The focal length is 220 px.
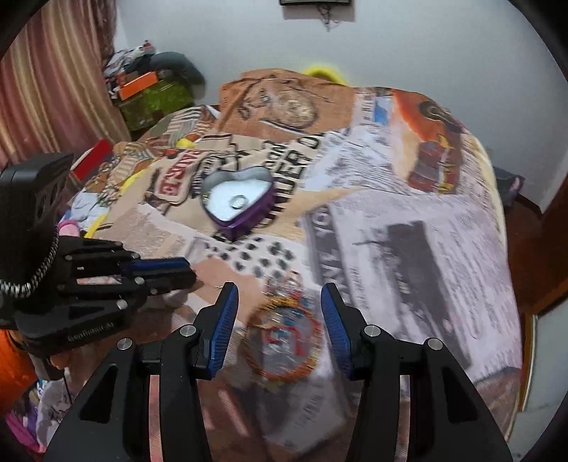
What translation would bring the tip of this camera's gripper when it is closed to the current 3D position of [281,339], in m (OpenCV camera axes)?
(0.002, 0.037, 0.012)

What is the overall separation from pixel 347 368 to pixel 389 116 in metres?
0.655

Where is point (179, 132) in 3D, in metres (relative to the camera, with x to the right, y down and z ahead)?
(-0.455, -0.477, 0.875)

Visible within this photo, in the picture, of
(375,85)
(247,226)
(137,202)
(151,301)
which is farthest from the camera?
(375,85)

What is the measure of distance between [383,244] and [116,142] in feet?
6.384

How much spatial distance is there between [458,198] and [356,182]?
18.5 centimetres

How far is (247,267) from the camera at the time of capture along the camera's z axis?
0.187 m

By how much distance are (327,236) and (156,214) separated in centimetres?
24.8

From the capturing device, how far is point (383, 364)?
0.186 ft

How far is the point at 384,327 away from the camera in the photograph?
146 mm

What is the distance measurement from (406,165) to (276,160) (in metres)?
0.231

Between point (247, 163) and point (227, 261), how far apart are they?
191 mm

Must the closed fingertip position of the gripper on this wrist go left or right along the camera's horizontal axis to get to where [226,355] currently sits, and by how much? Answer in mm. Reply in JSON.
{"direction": "left", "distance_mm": 35}

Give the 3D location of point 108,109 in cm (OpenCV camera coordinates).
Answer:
(-132.2, -98.0, 111.9)

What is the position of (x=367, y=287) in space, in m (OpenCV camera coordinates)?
(0.076, 0.044, 0.171)

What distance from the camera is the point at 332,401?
10.5 cm

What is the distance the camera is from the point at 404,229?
206 millimetres

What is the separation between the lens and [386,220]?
210 mm

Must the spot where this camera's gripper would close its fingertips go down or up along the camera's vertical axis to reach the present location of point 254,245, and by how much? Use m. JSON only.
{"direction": "up", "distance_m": 0.026}

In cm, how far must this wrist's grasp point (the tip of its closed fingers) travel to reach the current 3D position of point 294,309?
3.7

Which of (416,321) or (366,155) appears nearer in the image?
(416,321)

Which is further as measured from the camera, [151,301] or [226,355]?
[151,301]

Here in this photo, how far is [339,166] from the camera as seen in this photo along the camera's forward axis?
30.3 cm

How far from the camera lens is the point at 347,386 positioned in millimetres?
112

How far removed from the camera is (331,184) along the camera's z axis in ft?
0.910

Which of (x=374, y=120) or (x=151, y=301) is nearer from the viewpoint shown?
(x=151, y=301)

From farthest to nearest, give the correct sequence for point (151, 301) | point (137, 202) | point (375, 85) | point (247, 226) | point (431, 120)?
point (375, 85), point (431, 120), point (137, 202), point (247, 226), point (151, 301)
